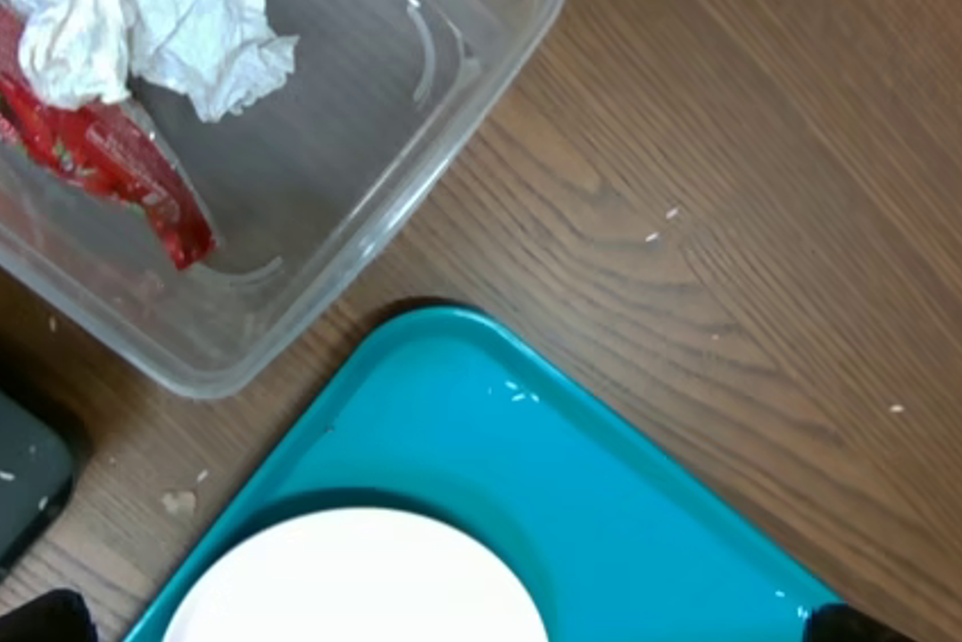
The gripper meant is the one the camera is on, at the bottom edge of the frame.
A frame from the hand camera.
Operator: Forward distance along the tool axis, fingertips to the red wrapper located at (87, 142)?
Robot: About 21.8 cm.
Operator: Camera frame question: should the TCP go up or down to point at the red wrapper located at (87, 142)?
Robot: Up.
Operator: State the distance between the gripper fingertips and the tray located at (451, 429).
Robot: About 25.8 cm.
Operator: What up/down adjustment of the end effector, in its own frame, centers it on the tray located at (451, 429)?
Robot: 10.8 cm down.
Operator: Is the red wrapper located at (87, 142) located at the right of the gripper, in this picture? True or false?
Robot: False.
